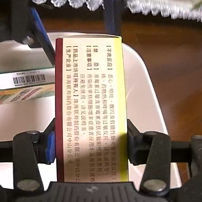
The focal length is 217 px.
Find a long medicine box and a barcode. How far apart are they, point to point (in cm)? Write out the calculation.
Long medicine box: at (93, 108), depth ≈ 11.9 cm
Barcode: at (29, 79), depth ≈ 21.9 cm
Offset in the image plane ≈ 6.7 cm
Depth offset = 21.9 - 11.9 = 10.0 cm
Straight-line distance = sqrt(offset in the image plane^2 + depth offset^2) = sqrt(6.7^2 + 10.0^2) = 12.0 cm
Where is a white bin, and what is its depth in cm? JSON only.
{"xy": [151, 93], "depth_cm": 29.0}
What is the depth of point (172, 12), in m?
0.718
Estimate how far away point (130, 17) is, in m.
0.829
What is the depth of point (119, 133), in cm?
11.6
